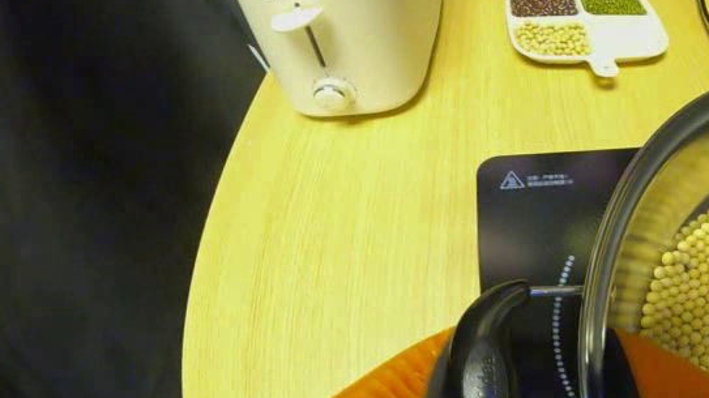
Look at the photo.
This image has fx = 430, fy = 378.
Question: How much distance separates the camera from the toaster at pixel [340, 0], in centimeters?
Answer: roughly 25.5 cm

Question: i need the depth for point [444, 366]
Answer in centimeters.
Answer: roughly 12.2 cm

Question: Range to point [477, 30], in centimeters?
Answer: roughly 37.6 cm

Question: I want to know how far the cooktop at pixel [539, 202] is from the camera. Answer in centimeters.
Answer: roughly 21.2 cm

